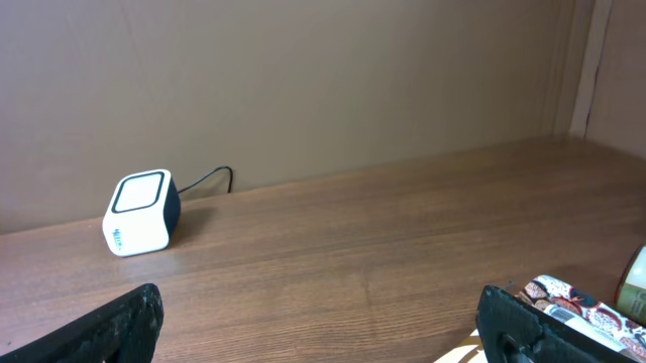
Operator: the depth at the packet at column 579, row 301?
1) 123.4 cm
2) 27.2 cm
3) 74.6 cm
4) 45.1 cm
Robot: 2
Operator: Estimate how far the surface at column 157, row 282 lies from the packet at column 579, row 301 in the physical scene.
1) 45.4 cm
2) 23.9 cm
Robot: 1
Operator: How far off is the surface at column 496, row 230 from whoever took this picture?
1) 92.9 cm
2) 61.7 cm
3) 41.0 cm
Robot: 3
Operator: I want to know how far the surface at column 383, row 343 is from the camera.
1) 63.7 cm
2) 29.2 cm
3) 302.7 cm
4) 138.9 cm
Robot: 2
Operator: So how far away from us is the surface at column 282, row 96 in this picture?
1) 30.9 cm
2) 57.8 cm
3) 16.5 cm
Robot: 2
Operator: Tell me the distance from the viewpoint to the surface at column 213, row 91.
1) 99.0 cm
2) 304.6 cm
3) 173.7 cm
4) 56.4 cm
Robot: 4
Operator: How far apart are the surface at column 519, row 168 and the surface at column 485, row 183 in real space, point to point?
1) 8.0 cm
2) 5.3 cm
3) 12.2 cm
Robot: 1
